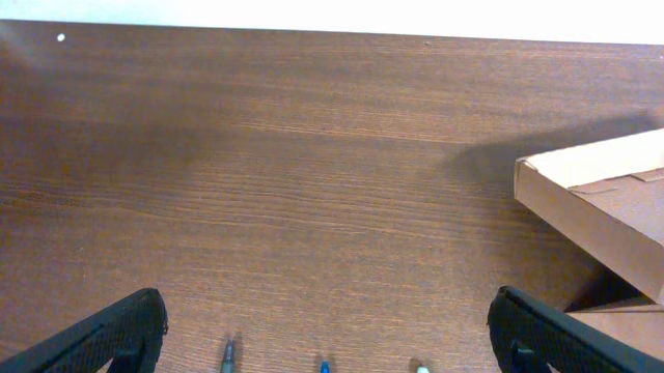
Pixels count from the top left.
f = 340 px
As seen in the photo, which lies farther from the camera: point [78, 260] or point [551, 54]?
Point [551, 54].
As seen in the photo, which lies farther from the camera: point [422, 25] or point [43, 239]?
Point [422, 25].
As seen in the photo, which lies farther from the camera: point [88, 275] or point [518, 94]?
Point [518, 94].
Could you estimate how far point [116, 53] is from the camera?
42 centimeters.
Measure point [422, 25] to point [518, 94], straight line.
14 centimeters.
